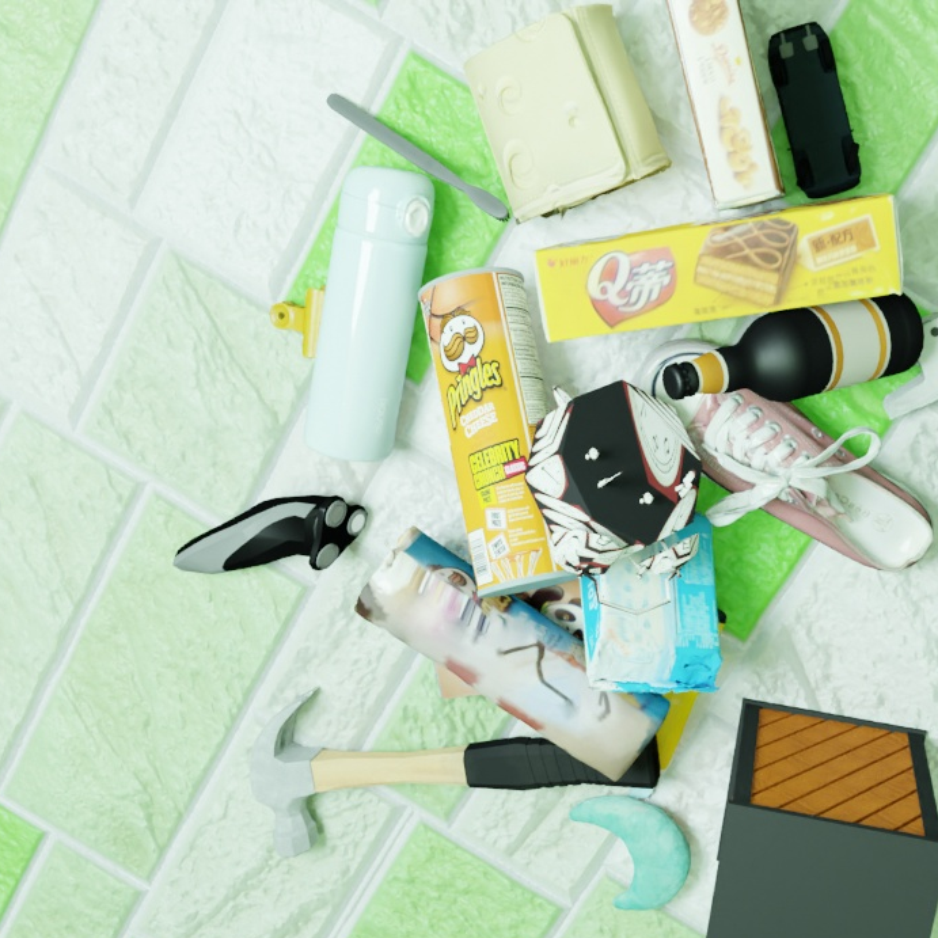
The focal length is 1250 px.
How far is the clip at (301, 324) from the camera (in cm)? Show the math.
Edge pixels: (311, 287), (311, 359)
Actual span across the view ~ 5.3 cm
Apparent span = 359 - 287 = 72 px
Depth = focal length * actual span / apparent span = 1250 * 5.3 / 72 = 92.0 cm
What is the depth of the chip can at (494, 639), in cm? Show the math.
Edge pixels: (378, 567), (644, 748)
Actual span across the view ~ 23.0 cm
Apparent span = sqrt((644 - 378)**2 + (748 - 567)**2) = 322 px
Depth = focal length * actual span / apparent span = 1250 * 23.0 / 322 = 89.3 cm
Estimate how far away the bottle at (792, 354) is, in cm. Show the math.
Edge pixels: (660, 381), (922, 328)
Actual span across the view ~ 17.3 cm
Apparent span = sqrt((922 - 660)**2 + (381 - 328)**2) = 267 px
Depth = focal length * actual span / apparent span = 1250 * 17.3 / 267 = 81.0 cm
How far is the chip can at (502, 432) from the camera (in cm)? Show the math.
Edge pixels: (471, 269), (533, 588)
Actual span across the view ~ 22.4 cm
Apparent span = sqrt((533 - 471)**2 + (588 - 269)**2) = 325 px
Depth = focal length * actual span / apparent span = 1250 * 22.4 / 325 = 86.2 cm
